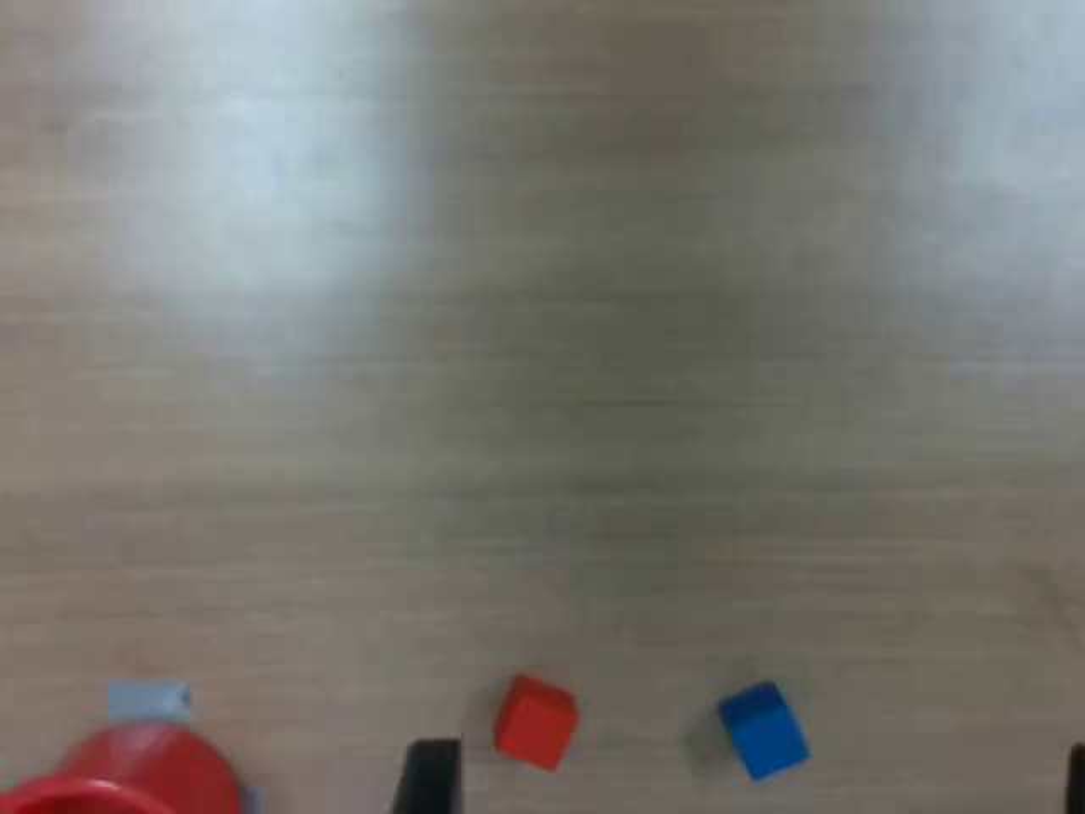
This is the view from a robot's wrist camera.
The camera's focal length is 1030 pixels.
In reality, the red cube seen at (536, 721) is 2.9 centimeters wide.
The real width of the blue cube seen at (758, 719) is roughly 2.5 centimeters.
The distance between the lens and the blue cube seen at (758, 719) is 41.9 centimeters.
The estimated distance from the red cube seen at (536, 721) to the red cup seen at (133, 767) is 14.8 centimeters.
